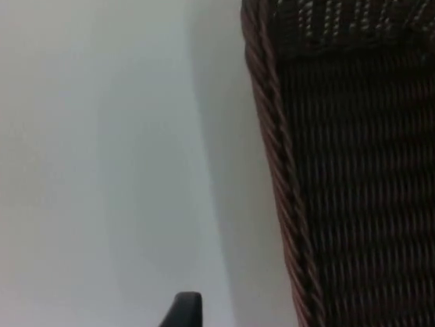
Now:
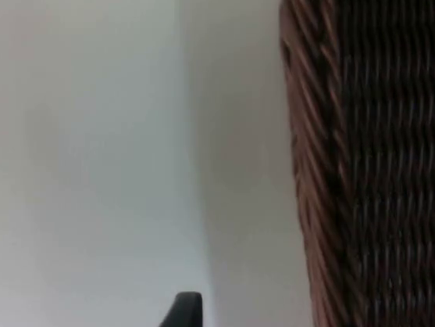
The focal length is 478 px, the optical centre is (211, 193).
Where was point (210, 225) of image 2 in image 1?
[219, 206]
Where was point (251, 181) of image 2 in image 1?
[247, 177]
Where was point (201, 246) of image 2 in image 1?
[213, 220]
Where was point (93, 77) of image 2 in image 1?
[142, 113]
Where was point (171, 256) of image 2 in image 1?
[193, 226]
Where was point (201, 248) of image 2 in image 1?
[213, 221]
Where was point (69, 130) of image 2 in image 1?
[127, 146]
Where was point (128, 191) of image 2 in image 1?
[164, 183]
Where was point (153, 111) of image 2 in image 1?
[180, 133]
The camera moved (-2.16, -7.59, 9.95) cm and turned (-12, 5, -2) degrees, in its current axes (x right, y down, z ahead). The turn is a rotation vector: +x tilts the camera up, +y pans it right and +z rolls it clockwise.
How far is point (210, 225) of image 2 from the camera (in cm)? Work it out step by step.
Match in image 1: (219, 206)
Lens distortion: small
With the camera's turn undone = (219, 206) rotated by (12, -5, 2) degrees = (178, 104)
Disparity in y = 104 - 225 = -121 px
Pixels from centre = 104 - 193 = -89 px
Depth = (focal length · move down - pixels from centre · move ahead) / disparity = (478 · (-7.59) - (-89) · 9.95) / (-121) = (-3628.02 - (-885.55)) / (-121) = -2742.47 / (-121) = 22.7 cm
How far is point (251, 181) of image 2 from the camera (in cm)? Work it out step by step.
Match in image 1: (247, 177)
Lens distortion: small
With the camera's turn undone = (247, 177) rotated by (12, -5, 2) degrees = (208, 75)
Disparity in y = 75 - 181 = -106 px
Pixels from centre = 75 - 193 = -118 px
Depth = (focal length · move down - pixels from centre · move ahead) / disparity = (478 · (-7.59) - (-118) · 9.95) / (-106) = (-3628.02 - (-1174.1)) / (-106) = -2453.92 / (-106) = 23.2 cm
